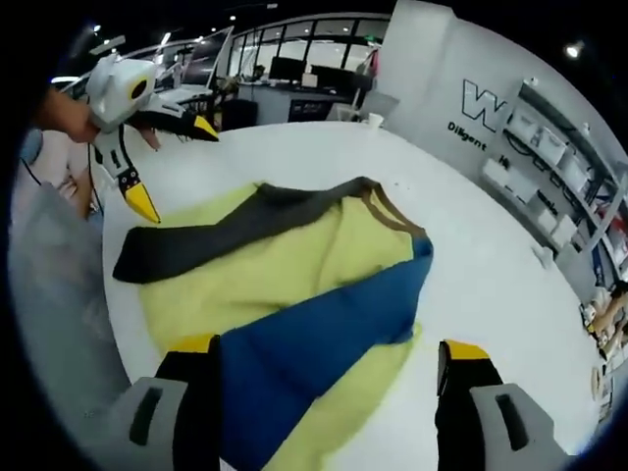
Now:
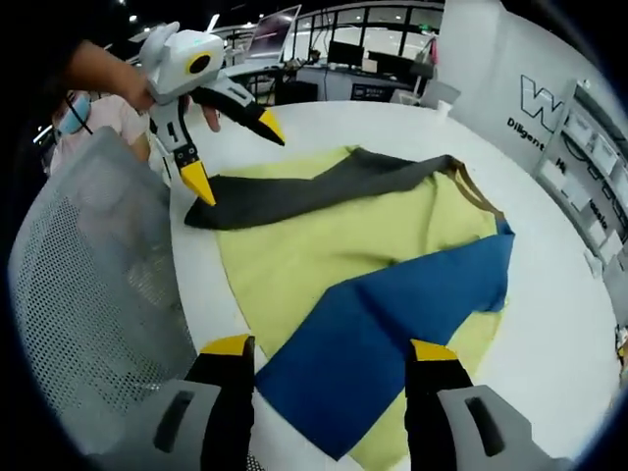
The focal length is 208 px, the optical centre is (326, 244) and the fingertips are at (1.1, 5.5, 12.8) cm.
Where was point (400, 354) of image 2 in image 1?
[291, 396]
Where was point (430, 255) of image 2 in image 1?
[322, 295]
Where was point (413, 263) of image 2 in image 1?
[303, 305]
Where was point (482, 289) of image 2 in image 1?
[382, 322]
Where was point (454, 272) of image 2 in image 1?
[347, 310]
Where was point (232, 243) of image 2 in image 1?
[149, 296]
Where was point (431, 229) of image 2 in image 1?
[328, 264]
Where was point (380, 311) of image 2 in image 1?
[268, 358]
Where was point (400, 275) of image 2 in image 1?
[288, 319]
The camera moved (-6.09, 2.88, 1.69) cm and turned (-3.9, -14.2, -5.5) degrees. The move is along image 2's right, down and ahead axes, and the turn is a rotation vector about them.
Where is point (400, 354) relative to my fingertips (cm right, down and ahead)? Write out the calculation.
Match in image 1: (291, 396)
Lens distortion: too large to triangulate
Depth ≈ 13.9 cm
Right of the camera ≈ 5.8 cm
Down from the camera ≈ 8.6 cm
Offset = (right, down, depth) - fingertips = (5.8, 8.6, 13.9) - (1.1, 5.5, 12.8) = (4.7, 3.1, 1.1) cm
Would closing now pinch that exact spot? no
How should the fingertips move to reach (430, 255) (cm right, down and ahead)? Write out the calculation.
Match in image 1: (322, 295)
Lens distortion: too large to triangulate
Depth ≈ 18.3 cm
Right of the camera ≈ 10.0 cm
Down from the camera ≈ 1.0 cm
Offset = (right, down, depth) - fingertips = (10.0, 1.0, 18.3) - (1.1, 5.5, 12.8) = (8.9, -4.5, 5.5) cm
Would closing now pinch that exact spot? no
